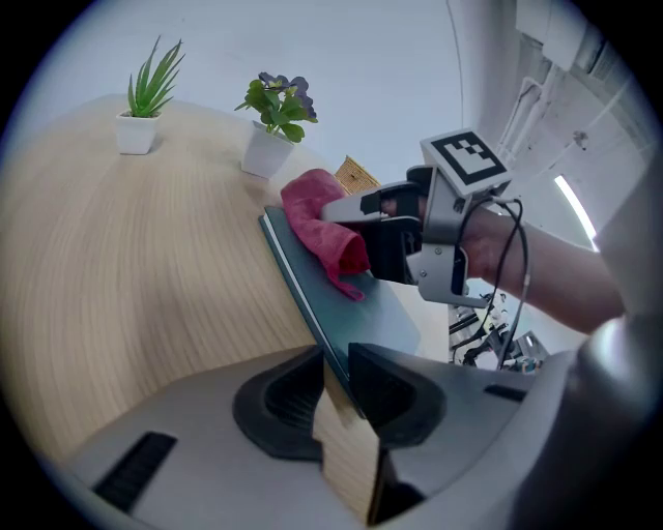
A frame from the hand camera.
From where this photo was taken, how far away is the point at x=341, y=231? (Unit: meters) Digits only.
0.137
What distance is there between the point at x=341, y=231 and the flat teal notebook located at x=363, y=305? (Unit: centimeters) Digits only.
8.4
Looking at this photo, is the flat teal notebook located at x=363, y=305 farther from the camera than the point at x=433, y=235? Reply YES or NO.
YES
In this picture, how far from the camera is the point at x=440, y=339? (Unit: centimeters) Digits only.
28.2
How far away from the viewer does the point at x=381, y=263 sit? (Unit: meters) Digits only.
0.170
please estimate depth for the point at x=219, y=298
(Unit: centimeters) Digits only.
9.0
